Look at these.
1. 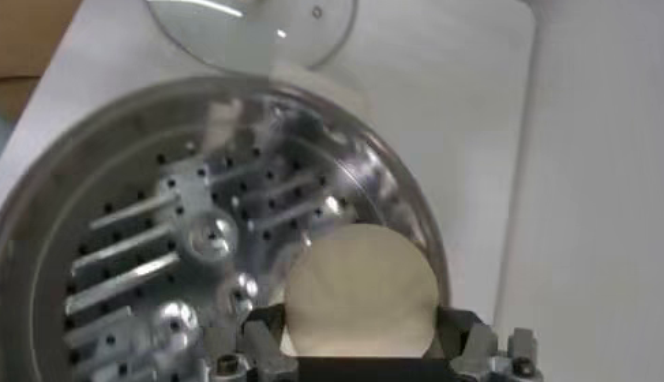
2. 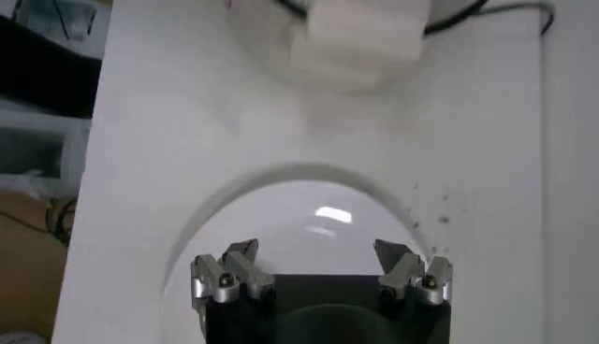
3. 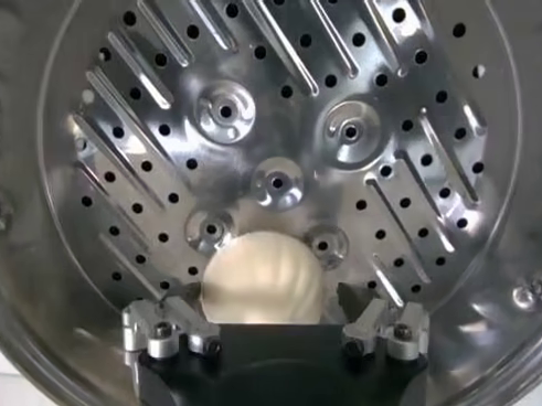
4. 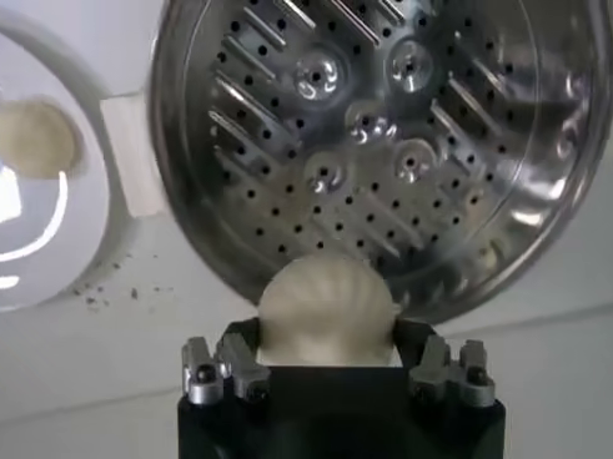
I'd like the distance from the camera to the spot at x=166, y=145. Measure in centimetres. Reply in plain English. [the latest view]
About 26cm from the camera.

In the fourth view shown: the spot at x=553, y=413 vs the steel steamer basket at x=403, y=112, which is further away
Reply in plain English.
The spot at x=553, y=413 sits farther back.

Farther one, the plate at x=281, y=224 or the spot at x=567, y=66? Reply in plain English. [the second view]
I'd go with the spot at x=567, y=66.

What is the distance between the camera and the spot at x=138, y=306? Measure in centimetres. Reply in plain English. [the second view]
The camera is 34cm from the spot at x=138, y=306.

